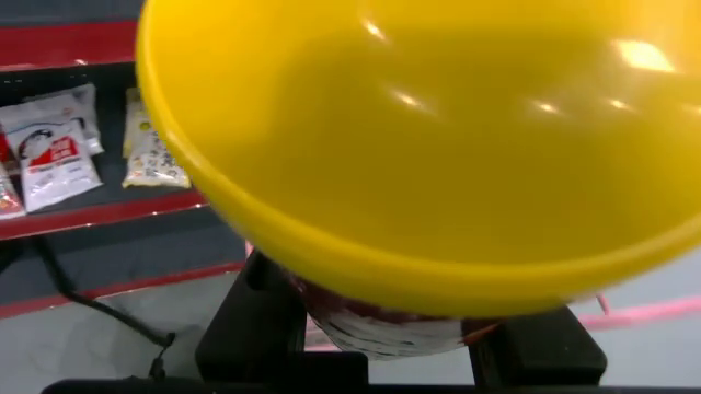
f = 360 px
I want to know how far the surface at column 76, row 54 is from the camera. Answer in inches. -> about 15.6 inches
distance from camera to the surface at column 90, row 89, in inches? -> about 31.4 inches
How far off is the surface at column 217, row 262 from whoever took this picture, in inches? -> about 43.1 inches
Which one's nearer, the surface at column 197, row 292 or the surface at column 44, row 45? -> the surface at column 44, row 45
